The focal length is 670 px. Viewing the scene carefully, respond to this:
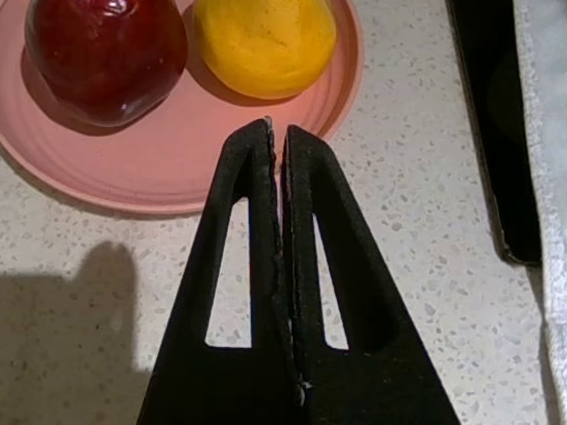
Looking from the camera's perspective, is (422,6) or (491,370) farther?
(422,6)

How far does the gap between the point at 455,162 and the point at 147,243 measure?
0.153 meters

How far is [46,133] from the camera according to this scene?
1.064 ft

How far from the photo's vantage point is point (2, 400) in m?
0.272

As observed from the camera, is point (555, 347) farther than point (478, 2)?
No

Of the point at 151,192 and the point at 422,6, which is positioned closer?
the point at 151,192

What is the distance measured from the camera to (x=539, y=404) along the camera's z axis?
287 mm

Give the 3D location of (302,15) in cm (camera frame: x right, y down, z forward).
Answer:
(0.8, -9.2, 31.1)

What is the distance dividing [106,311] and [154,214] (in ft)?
0.171

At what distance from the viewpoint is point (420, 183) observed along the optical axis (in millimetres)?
328

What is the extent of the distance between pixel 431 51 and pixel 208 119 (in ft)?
0.412

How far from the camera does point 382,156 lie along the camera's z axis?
33.3cm

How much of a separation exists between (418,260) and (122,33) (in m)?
0.165

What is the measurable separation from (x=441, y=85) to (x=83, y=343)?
21.8 centimetres

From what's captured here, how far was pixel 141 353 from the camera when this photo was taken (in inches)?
11.24

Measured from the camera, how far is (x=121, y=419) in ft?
0.895

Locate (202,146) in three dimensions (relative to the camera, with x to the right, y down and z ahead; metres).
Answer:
(-0.041, -0.033, 0.330)

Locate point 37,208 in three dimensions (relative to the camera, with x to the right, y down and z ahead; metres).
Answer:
(-0.119, -0.002, 0.312)

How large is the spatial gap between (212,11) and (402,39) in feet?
0.354

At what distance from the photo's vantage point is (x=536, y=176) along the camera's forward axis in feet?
1.022

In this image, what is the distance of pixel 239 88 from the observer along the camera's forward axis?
0.330 meters
